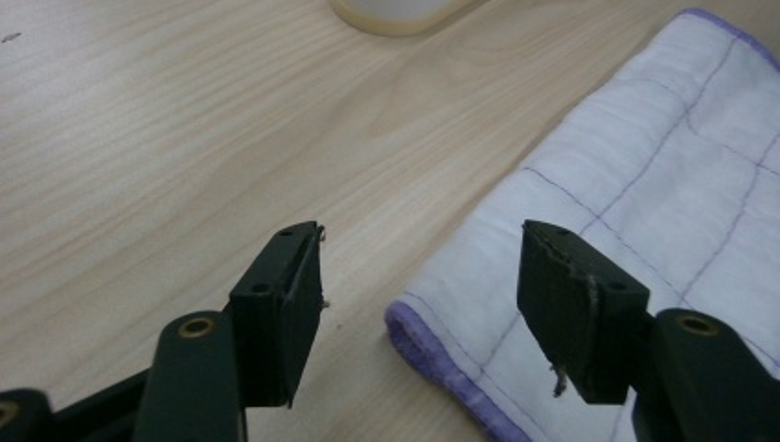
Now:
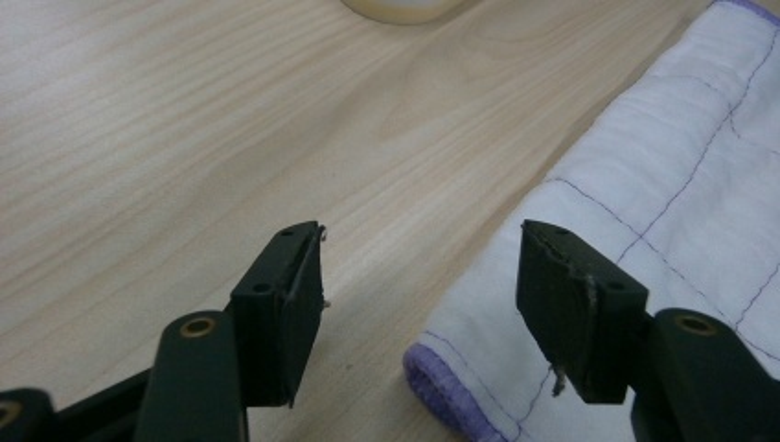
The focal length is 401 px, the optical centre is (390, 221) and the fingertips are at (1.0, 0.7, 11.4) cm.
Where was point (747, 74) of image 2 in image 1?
[704, 78]
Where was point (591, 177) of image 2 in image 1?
[556, 167]
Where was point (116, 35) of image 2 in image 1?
[142, 47]
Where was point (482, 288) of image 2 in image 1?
[456, 258]
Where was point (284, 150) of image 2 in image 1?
[286, 144]
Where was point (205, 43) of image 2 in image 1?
[218, 53]
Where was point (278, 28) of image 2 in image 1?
[283, 40]
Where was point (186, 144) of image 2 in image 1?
[201, 140]
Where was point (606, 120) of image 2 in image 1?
[572, 118]
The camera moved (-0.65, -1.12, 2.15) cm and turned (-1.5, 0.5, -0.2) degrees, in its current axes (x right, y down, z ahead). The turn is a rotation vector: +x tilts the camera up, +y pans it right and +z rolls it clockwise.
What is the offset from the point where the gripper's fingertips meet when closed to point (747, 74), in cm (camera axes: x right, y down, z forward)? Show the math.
Match in image 1: (704, 78)
Lens distortion: small
With the camera's turn undone = (704, 78) rotated by (1.5, -0.5, 0.2) degrees = (702, 68)
Parallax in x = 702 - 747 = -45 px
Pixels from centre = 702 - 390 = 312 px
Depth = (focal length * move right - pixels from centre * move ahead) / parallax = (401 * (-0.65) - 312 * 2.15) / (-45) = (-260.65 - 670.8) / (-45) = -931.45 / (-45) = 20.7 cm
Right of the camera: about 18.6 cm
Down from the camera: about -7.6 cm
From the fingertips = (right, down, depth) - fingertips = (18.6, -7.6, 20.7) - (1.0, 0.7, 11.4) = (17.6, -8.3, 9.3) cm
Is that point where the fingertips would close? no
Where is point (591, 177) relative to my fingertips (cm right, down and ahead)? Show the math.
Match in image 1: (556, 167)
Lens distortion: small
With the camera's turn undone = (556, 167) rotated by (1.5, -0.5, 0.2) degrees = (553, 157)
Parallax in x = 553 - 591 = -38 px
Pixels from centre = 553 - 390 = 163 px
Depth = (focal length * move right - pixels from centre * move ahead) / parallax = (401 * (-0.65) - 163 * 2.15) / (-38) = (-260.65 - 350.45) / (-38) = -611.1 / (-38) = 16.1 cm
Right of the camera = (x - centre x) * depth / focal length = (591 - 390) * 16.1 / 401 = 8.1 cm
Down from the camera = (y - centre y) * depth / focal length = (177 - 221) * 16.1 / 401 = -1.8 cm
From the fingertips = (right, down, depth) - fingertips = (8.1, -1.8, 16.1) - (1.0, 0.7, 11.4) = (7.1, -2.5, 4.7) cm
Is that point where the fingertips would close? no
